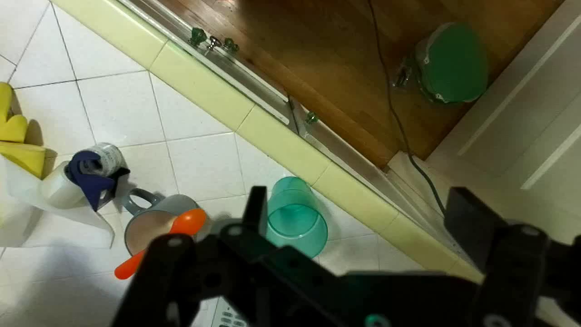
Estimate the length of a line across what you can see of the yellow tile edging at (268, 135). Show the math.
True size: about 5.6 cm
Opposite edges: (259, 149), (279, 121)
Apparent size = sqrt((279 - 259)^2 + (149 - 121)^2) = 34 px
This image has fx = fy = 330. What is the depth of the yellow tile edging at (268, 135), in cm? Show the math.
Depth = focal length * true size / apparent size = 330 * 5.6 / 34 = 54.4 cm
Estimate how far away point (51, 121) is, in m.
0.51
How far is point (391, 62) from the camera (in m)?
1.38
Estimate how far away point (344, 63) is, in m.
1.38
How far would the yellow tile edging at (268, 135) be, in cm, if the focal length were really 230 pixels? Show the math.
Depth = focal length * true size / apparent size = 230 * 5.6 / 34 = 37.9 cm
